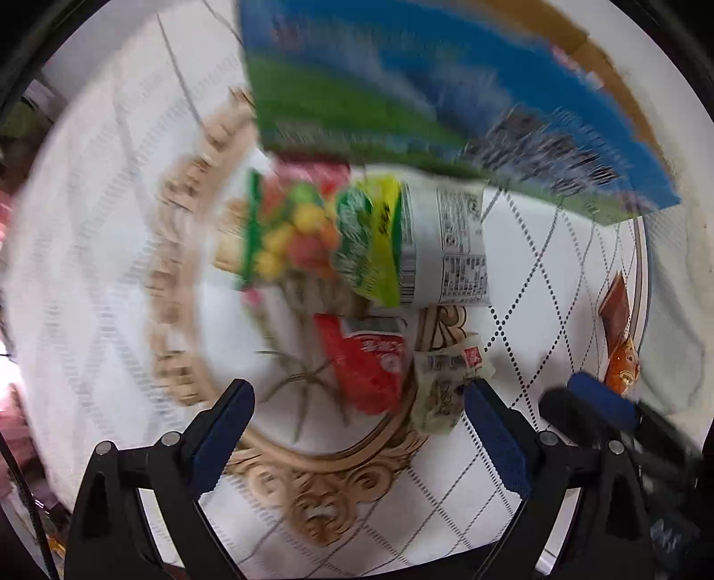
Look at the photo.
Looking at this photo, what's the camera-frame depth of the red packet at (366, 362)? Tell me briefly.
Around 0.142 m.
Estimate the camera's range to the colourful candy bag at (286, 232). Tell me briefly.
Estimated at 0.134 m.
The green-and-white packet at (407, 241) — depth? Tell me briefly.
0.143 m from the camera.
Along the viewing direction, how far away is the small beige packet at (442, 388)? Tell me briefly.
About 0.150 m from the camera.
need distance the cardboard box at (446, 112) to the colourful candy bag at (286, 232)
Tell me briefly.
About 0.100 m.
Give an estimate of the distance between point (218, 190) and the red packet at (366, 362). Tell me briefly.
roughly 0.122 m
